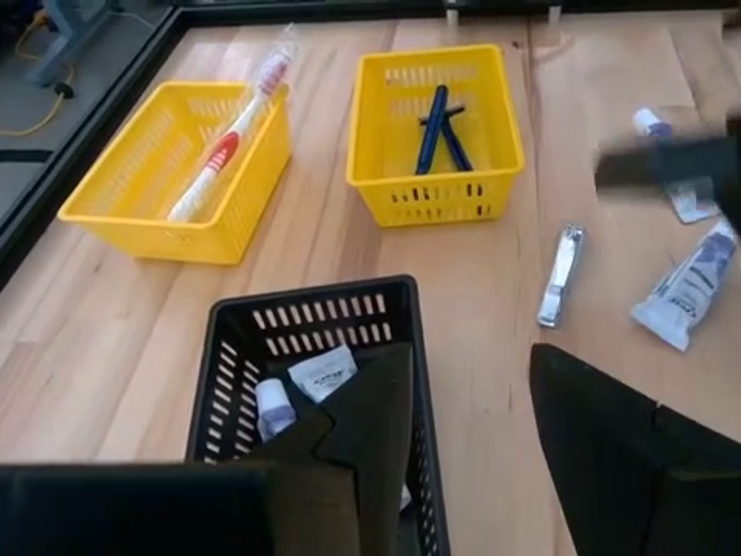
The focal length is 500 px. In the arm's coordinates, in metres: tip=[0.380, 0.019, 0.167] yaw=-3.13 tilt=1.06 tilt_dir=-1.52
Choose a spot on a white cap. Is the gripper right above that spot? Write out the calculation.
White cap: pixel (646, 118)
Going straight down, the gripper lands at: (479, 553)
Offset right in the image ≈ 0.148 m
Offset up in the image ≈ 0.292 m
Image right, in the arm's axes = (cos(yaw), sin(yaw)) = (cos(-3.13), sin(-3.13)) = (-1.000, -0.012)
Image up, in the arm's axes = (-sin(yaw), cos(yaw)) = (0.012, -1.000)
Move = offset right × image right + offset up × image up = 0.148 × (-1.000, -0.012) + 0.292 × (0.012, -1.000) = (-0.144, -0.294) m
Target = tip + move = (0.380, 0.019) + (-0.144, -0.294) = (0.236, -0.275) m
Distance to move = √((-0.144)² + (-0.294)²) = 0.327 m
Lined up (within 0.02 m)? 0.327 ≥ 0.02, so no
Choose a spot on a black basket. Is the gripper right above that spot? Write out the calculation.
Black basket: pixel (275, 329)
Going straight down, the gripper lands at: (479, 553)
Offset right in the image ≈ -0.109 m
Offset up in the image ≈ 0.109 m
Image right, in the arm's axes = (cos(yaw), sin(yaw)) = (cos(-3.13), sin(-3.13)) = (-1.000, -0.012)
Image up, in the arm's axes = (-sin(yaw), cos(yaw)) = (0.012, -1.000)
Move = offset right × image right + offset up × image up = -0.109 × (-1.000, -0.012) + 0.109 × (0.012, -1.000) = (0.110, -0.108) m
Target = tip + move = (0.380, 0.019) + (0.110, -0.108) = (0.490, -0.089) m
Distance to move = √(0.110² + (-0.108)²) = 0.154 m
Lined up (within 0.02 m)? 0.154 ≥ 0.02, so no
